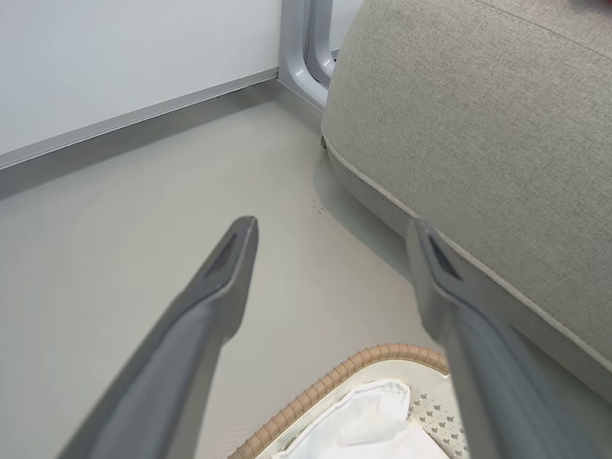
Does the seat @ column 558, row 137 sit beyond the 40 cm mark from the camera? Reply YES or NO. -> NO
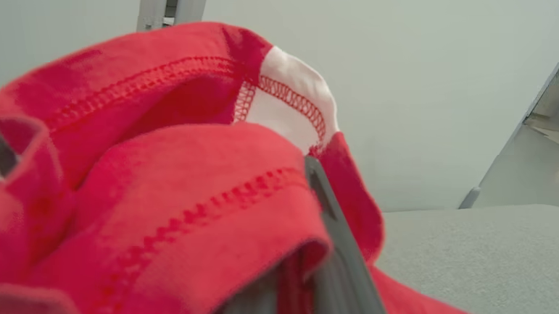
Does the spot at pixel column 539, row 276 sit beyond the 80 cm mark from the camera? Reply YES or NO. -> NO
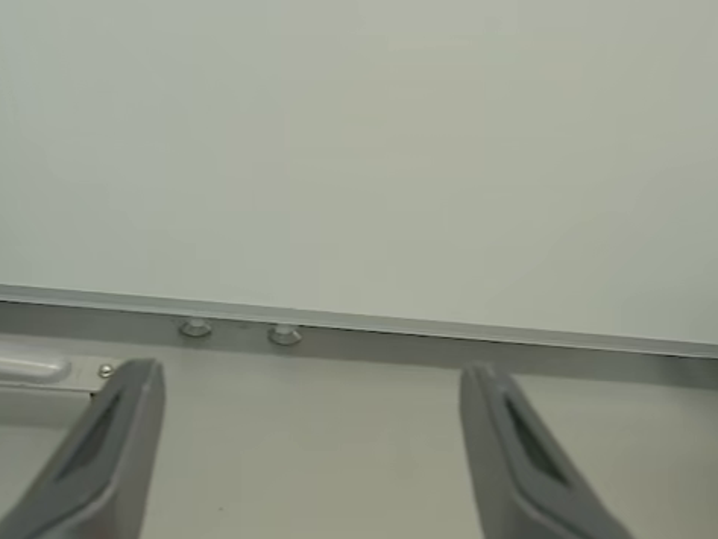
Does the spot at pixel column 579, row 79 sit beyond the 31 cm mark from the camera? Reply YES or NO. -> YES
